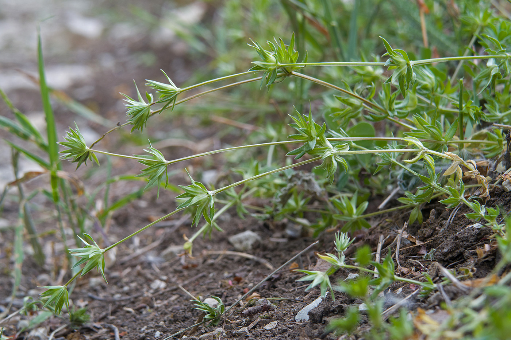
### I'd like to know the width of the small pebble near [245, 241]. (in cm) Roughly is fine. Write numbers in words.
one centimetre

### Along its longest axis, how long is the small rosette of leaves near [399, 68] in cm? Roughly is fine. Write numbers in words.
two centimetres

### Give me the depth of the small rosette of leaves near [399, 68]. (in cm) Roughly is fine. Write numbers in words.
sixteen centimetres

